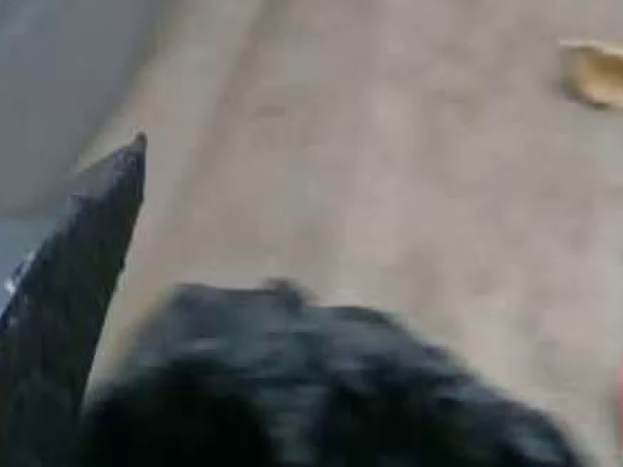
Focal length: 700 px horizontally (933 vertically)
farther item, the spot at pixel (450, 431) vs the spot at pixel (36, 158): the spot at pixel (36, 158)
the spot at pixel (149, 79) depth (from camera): 97.6 centimeters
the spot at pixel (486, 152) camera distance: 87.2 centimeters
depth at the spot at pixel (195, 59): 100.9 centimeters
